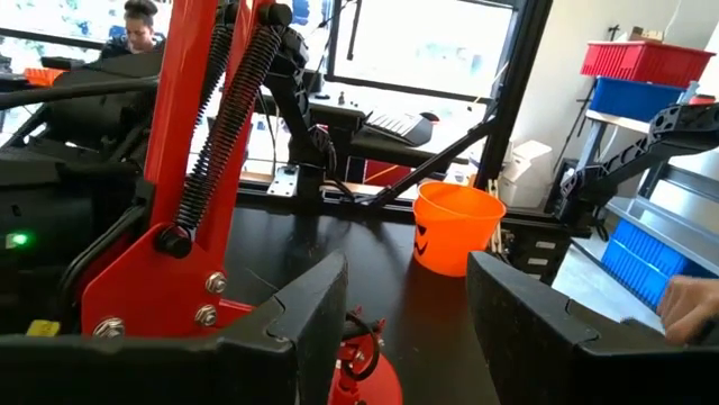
### How distant is the surface at x=415, y=179 from the surface at x=360, y=367, in cm?
49.5 cm

### Depth reading at the surface at x=576, y=201, in cm?
80.3 cm

### If I'm looking through this camera, how far away is the surface at x=578, y=321, in cm?
6.3 cm

### I'd like the distance from the camera to the surface at x=515, y=344. (in cm)
7.5 cm

### Could you estimate how far the surface at x=360, y=367 is from the camera, in cm?
29.8 cm

